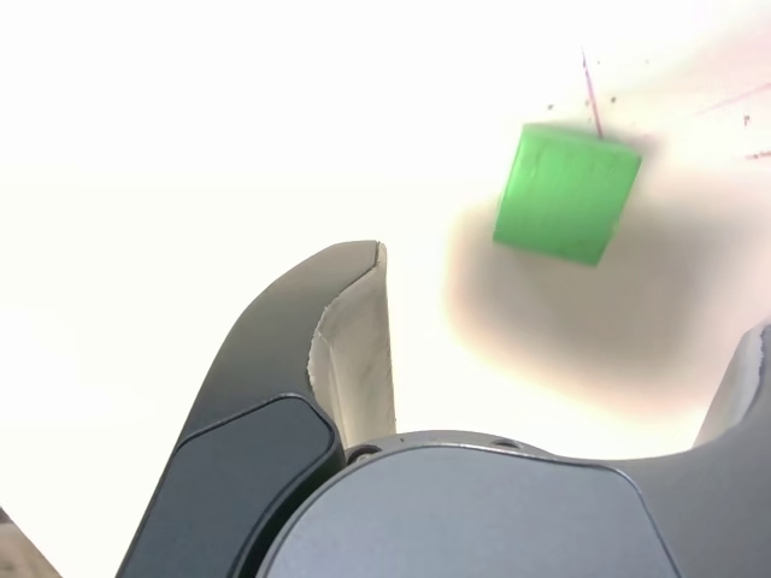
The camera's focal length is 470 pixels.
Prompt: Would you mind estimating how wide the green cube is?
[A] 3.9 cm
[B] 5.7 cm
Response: A

